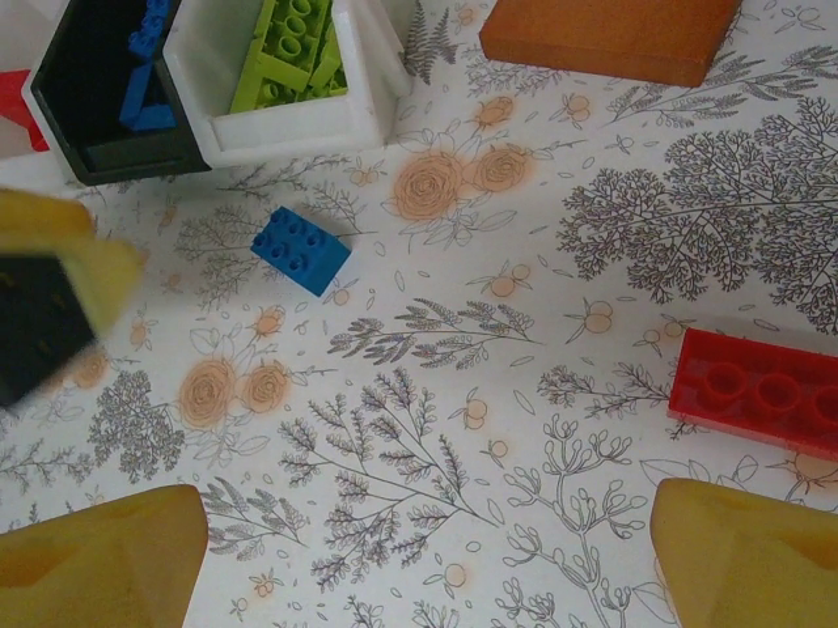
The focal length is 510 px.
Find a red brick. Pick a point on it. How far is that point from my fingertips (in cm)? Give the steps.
Where the fingertips would meet: at (429, 508), depth ≈ 9.3 cm
Red brick: at (760, 390), depth ≈ 17.4 cm
Forward = object depth - fingertip depth = 17.4 - 9.3 = 8.1 cm
Right of the fingertips ≈ 11.5 cm
Down from the fingertips ≈ -0.9 cm
Total distance = √(forward² + right² + down²) = √(8.1² + 11.5² + (-0.9)²) = 14.1 cm
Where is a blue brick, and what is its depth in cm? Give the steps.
Location: (303, 250)
Edge pixels: (283, 274), (316, 225)
Size in the image = √((316 - 283)² + (274 - 225)²) = 59 px
True size ≈ 3.2 cm
Distance from the camera = focal length × true size / size in the image = 510 × 3.2 / 59 = 27.7 cm
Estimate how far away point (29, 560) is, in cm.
7.1
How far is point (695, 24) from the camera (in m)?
0.237
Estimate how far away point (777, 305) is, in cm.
20.1
